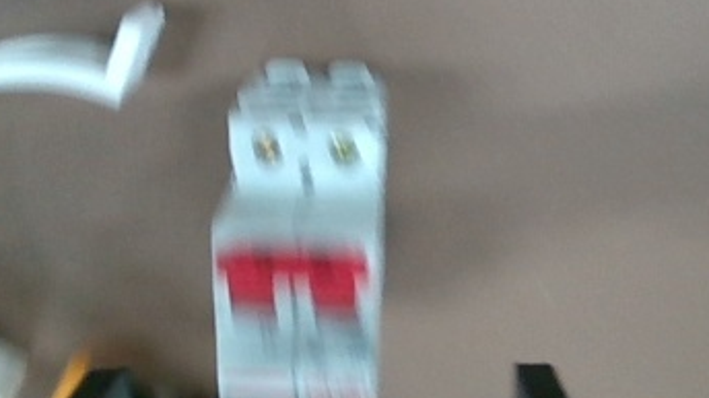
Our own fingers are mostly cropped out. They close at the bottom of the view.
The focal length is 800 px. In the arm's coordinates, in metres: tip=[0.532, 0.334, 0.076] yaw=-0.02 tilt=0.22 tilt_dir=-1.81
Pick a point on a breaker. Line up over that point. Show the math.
Breaker: at (297, 223)
Where the gripper would land: (327, 351)
Gap right in the image ≈ -0.007 m
Gap up in the image ≈ 0.028 m
Image right, in the arm's axes = (cos(yaw), sin(yaw)) = (cos(-0.02), sin(-0.02)) = (1.000, -0.020)
Image up, in the arm's axes = (-sin(yaw), cos(yaw)) = (0.020, 1.000)
Move = gap right * image right + gap up * image up = -0.007 * (1.000, -0.020) + 0.028 * (0.020, 1.000) = (-0.006, 0.028) m
Target = tip + move = (0.532, 0.334) + (-0.006, 0.028) = (0.526, 0.362) m
Distance to move = sqrt((-0.006)^2 + 0.028^2) = 0.029 m
Lined up before the move (within 0.02 m)? 0.029 >= 0.02, so no
